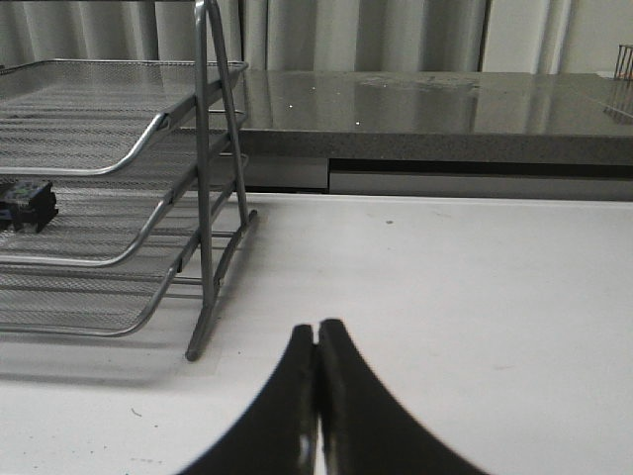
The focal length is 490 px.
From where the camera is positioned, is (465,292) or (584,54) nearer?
(465,292)

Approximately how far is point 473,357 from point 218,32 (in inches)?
13.74

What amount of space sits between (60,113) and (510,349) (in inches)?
18.70

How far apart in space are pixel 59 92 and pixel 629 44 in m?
1.188

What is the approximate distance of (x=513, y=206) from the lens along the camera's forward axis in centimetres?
66.3

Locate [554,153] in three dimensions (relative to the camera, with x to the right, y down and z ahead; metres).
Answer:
(0.315, -0.094, 0.643)

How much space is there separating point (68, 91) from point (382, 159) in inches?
16.06

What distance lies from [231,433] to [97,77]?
633mm

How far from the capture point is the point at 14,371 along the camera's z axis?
37.5cm

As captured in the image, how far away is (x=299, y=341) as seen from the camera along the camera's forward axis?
0.102 m

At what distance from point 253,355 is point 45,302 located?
0.664 ft

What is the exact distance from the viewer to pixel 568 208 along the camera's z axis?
65.7 cm

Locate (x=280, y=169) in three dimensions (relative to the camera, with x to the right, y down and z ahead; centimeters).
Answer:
(-4.7, -8.0, 69.5)

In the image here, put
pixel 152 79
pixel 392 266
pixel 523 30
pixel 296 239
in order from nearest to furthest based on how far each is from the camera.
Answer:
pixel 392 266
pixel 296 239
pixel 152 79
pixel 523 30

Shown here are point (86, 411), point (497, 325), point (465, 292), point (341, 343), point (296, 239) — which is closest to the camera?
point (341, 343)

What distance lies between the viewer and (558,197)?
68.0 cm

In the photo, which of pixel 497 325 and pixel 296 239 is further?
pixel 296 239

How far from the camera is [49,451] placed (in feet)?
1.017

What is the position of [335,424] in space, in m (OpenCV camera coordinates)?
(0.003, 0.030, 0.074)

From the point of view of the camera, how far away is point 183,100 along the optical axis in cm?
36.9

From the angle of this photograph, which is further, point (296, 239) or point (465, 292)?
point (296, 239)

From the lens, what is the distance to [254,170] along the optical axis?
698 millimetres

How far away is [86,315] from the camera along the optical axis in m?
0.425
